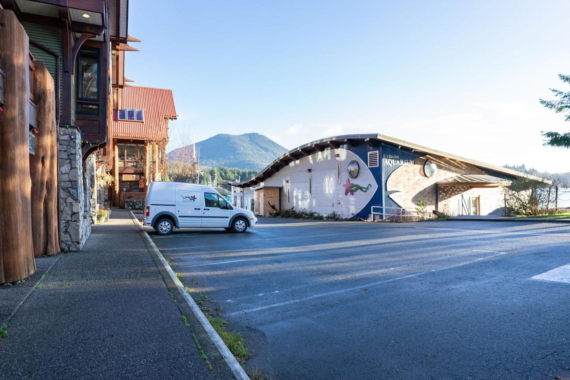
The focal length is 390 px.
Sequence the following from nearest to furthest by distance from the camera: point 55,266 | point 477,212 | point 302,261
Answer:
point 55,266 → point 302,261 → point 477,212

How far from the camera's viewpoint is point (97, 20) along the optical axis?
34.1 feet

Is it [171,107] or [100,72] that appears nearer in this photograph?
[100,72]

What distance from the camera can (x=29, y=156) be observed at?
655cm

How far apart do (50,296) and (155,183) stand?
31.8 feet

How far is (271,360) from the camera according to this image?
3776mm

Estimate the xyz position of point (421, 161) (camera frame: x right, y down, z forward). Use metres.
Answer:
(9.15, -1.95, 26.21)

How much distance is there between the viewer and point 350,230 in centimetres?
1760

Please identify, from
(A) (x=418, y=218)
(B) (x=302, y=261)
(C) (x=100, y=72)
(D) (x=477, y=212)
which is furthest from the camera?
(D) (x=477, y=212)

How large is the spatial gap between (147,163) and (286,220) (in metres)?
12.8

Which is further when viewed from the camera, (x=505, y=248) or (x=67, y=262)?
(x=505, y=248)

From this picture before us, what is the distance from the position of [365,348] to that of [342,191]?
2398 centimetres

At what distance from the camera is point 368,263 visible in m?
8.74

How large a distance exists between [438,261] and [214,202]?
9.12 metres

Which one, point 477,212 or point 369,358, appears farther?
point 477,212

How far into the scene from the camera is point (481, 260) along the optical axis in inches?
346

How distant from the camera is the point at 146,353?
350 centimetres

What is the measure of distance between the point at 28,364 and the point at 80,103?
10.7 metres

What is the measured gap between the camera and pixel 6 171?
18.5 ft

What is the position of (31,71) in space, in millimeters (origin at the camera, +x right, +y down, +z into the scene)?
(-5228, -2449, 7720)

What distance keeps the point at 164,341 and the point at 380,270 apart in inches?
202

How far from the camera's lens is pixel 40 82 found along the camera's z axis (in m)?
7.80

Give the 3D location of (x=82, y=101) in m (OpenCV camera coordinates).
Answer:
(-6.44, -2.81, 11.96)
